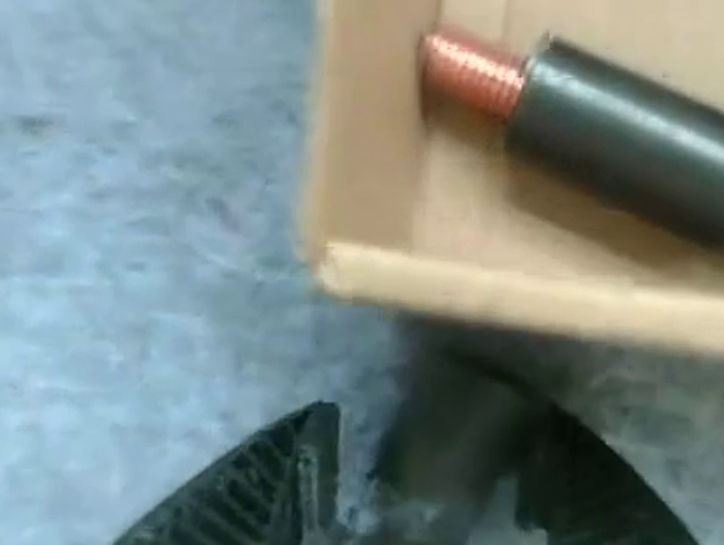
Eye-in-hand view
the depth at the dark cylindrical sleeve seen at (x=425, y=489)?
It's 11.2 centimetres away.

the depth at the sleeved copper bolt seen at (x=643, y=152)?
It's 10.5 centimetres away.

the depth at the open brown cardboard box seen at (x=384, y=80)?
It's 10.1 centimetres away.

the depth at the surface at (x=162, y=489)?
It's 13.2 centimetres away.

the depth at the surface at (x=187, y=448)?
It's 13.1 centimetres away.

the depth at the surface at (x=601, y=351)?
It's 11.7 centimetres away.

